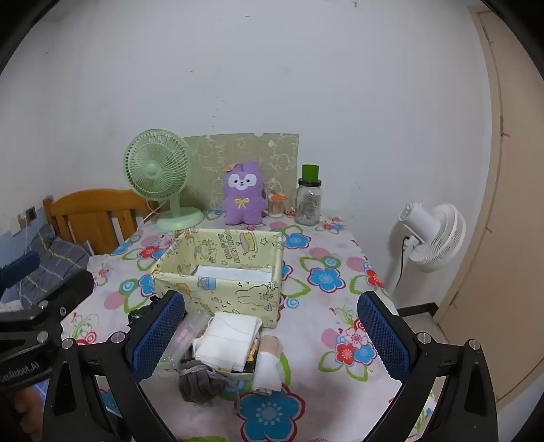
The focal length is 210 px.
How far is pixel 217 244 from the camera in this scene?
41.7 cm

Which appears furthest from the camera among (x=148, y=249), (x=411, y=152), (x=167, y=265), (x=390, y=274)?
(x=390, y=274)

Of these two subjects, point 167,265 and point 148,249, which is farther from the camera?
point 148,249

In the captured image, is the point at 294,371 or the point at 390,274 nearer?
the point at 294,371

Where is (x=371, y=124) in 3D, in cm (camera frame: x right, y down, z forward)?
(37.6, -40.2, 64.1)

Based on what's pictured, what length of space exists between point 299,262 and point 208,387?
34.4cm

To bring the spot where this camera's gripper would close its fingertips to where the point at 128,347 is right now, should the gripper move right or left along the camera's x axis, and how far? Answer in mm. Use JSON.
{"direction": "left", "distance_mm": 54}

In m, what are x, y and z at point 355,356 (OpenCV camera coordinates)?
(0.128, 0.185, 0.257)

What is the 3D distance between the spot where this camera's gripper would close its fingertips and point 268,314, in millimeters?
187

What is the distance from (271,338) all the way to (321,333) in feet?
0.274

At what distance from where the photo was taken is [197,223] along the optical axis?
676 mm

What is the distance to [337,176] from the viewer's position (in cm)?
73.7

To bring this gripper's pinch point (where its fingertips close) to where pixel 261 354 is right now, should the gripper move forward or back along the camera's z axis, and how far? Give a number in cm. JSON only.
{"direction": "forward", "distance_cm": 12.0}

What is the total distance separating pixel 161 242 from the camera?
0.560 meters

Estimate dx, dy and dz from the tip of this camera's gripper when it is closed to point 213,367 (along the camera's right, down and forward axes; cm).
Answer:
(-7.4, 13.4, 9.0)

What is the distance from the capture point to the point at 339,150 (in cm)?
69.3

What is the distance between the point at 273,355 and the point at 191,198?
68.7cm

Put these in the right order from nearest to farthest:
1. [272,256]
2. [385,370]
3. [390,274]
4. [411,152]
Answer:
[385,370] < [272,256] < [411,152] < [390,274]

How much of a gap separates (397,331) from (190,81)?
849mm

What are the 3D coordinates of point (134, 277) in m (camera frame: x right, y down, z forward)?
(-0.320, 0.106, 0.410)

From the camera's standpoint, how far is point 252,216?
2.160ft

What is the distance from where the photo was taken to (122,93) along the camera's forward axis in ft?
1.842

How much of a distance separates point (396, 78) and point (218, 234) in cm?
86.3

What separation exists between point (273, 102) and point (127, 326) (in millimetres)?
755

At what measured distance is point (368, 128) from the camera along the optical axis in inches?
25.51

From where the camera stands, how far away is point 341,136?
2.197 feet

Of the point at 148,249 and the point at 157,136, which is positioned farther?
the point at 148,249
